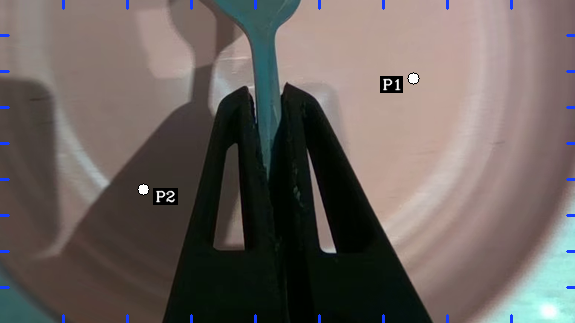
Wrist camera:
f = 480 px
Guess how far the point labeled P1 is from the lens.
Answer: 16.1 cm
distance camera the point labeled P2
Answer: 13.7 cm
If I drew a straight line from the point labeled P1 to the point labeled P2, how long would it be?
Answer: 9.3 cm
